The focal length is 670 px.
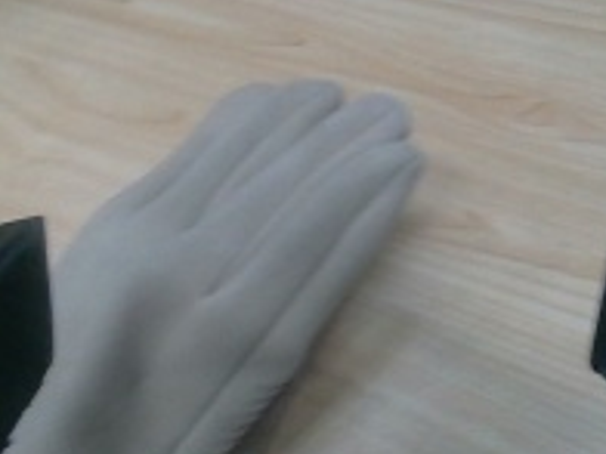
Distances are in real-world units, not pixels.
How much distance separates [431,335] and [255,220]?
0.214 feet

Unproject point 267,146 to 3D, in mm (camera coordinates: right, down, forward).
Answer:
(-13, -27, 229)

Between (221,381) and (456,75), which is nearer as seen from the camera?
(221,381)

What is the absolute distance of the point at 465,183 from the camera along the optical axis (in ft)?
0.809

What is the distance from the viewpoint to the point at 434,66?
0.286m

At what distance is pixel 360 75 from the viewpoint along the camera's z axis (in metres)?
0.286

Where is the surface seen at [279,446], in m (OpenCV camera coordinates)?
(-0.007, 0.063, 0.194)

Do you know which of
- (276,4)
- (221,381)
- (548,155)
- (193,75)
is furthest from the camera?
(276,4)

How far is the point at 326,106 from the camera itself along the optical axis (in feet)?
0.786

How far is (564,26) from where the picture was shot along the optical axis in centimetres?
29.4

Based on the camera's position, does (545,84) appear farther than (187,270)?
Yes

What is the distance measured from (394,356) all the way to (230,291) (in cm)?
5.6

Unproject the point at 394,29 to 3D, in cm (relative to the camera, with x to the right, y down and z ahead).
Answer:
(4.0, -8.8, 30.3)

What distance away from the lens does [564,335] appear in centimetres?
20.9

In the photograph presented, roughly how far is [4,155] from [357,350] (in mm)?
170

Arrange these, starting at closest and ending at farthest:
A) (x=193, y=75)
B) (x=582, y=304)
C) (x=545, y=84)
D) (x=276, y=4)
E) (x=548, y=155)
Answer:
(x=582, y=304) → (x=548, y=155) → (x=545, y=84) → (x=193, y=75) → (x=276, y=4)

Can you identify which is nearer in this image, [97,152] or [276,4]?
[97,152]

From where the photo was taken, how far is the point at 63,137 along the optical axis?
0.912 feet

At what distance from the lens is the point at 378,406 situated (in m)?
0.199

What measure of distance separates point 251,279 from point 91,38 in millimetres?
186

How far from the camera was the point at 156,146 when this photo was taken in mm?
270

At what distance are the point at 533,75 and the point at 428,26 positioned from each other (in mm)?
53

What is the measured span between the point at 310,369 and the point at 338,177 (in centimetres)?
5.9
